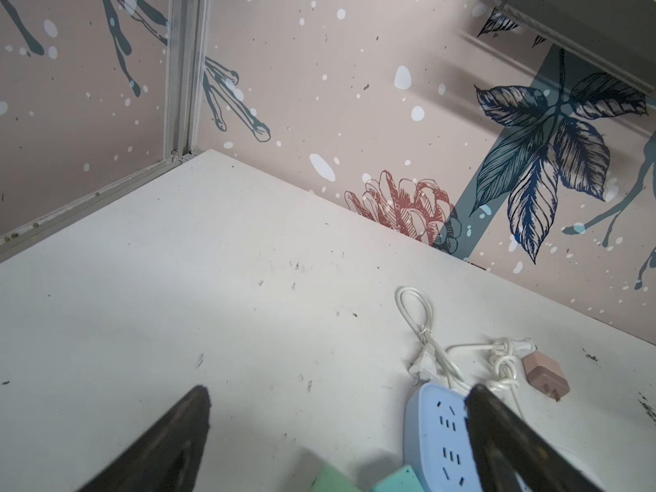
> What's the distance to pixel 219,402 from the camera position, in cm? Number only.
22.5
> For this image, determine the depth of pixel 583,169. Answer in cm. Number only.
49.7
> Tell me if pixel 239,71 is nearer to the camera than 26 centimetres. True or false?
False.
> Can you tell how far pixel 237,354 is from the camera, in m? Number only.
0.259
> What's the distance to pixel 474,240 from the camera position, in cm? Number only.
59.0
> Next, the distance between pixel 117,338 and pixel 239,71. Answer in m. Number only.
0.439
